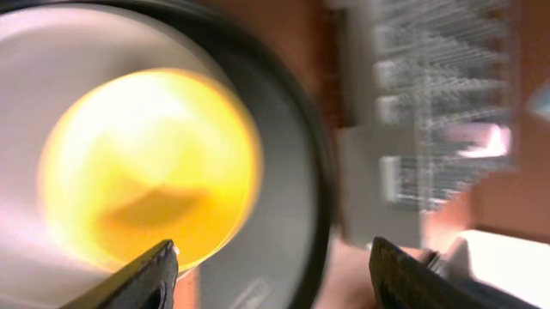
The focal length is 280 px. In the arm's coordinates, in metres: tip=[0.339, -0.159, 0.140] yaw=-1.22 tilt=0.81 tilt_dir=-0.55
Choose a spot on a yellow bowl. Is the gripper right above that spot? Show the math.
Yellow bowl: at (149, 176)
Going straight down, the gripper lands at: (153, 201)
Offset right in the image ≈ -0.003 m
Offset up in the image ≈ 0.019 m
Image right, in the arm's axes = (cos(yaw), sin(yaw)) = (cos(-1.22), sin(-1.22)) = (0.344, -0.939)
Image up, in the arm's axes = (-sin(yaw), cos(yaw)) = (0.939, 0.344)
Move = offset right * image right + offset up * image up = -0.003 * (0.344, -0.939) + 0.019 * (0.939, 0.344) = (0.017, 0.009) m
New position = tip + move = (0.339, -0.159) + (0.017, 0.009) = (0.356, -0.150) m
Distance to move = sqrt(0.017^2 + 0.009^2) = 0.019 m
Lined up (within 0.02 m)? 0.019 < 0.02, so yes
